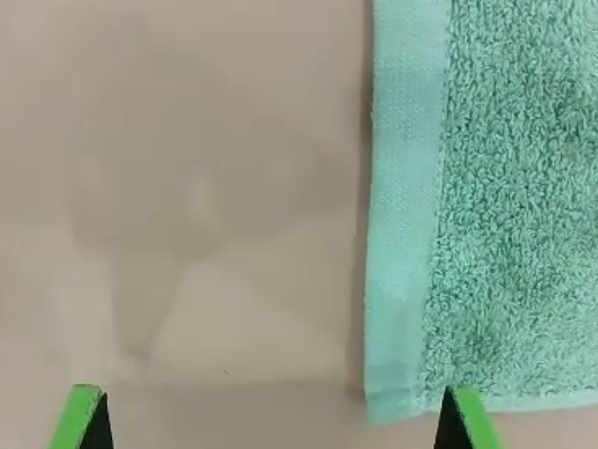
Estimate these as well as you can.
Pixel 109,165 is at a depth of 0.14 meters.
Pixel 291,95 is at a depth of 0.13 meters.
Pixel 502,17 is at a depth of 0.13 meters.
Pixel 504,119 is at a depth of 0.14 meters.
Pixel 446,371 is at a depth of 0.16 meters.
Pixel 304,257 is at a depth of 0.15 meters.
